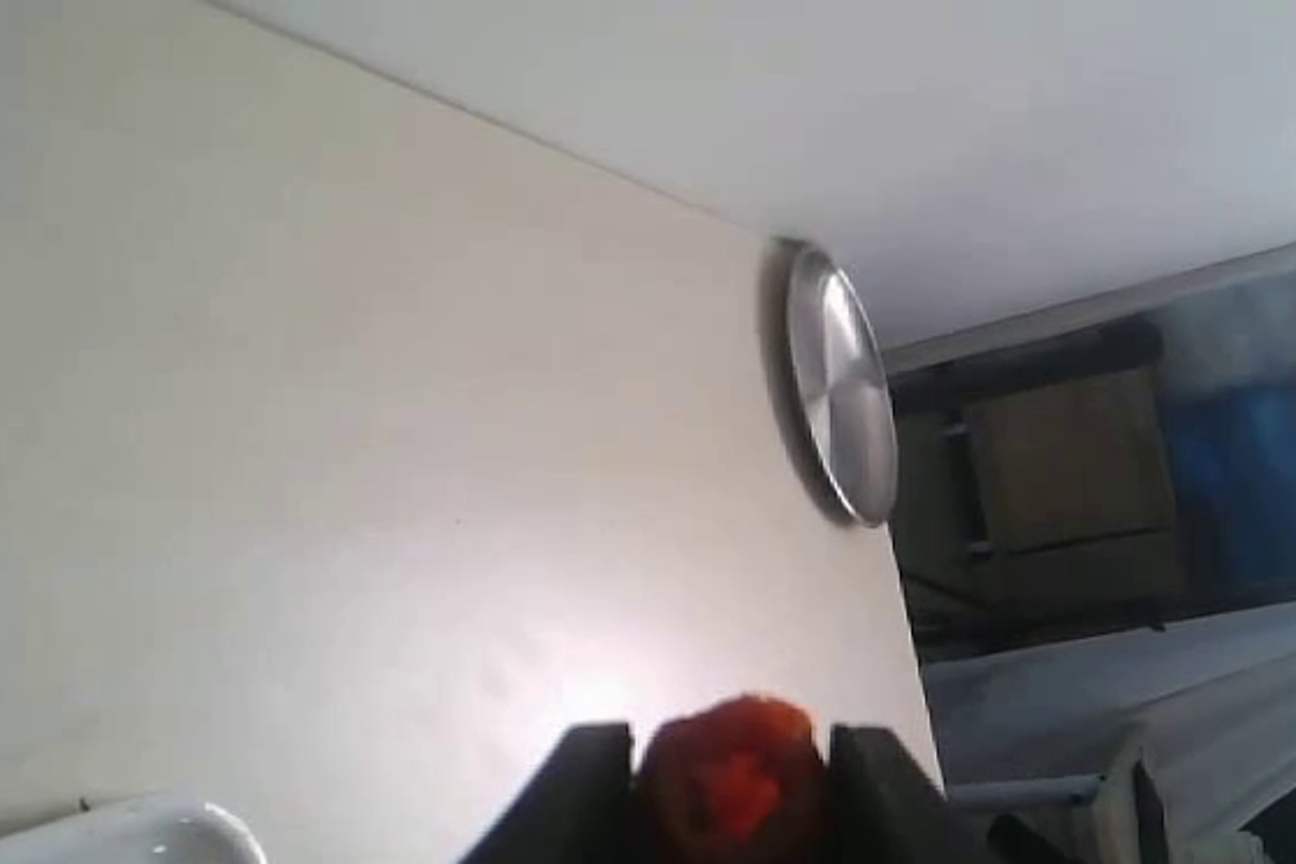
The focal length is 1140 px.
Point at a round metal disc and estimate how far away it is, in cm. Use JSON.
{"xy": [835, 357], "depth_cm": 85.0}
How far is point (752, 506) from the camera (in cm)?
65.6
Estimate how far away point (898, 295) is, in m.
1.12
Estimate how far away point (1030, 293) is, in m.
1.28
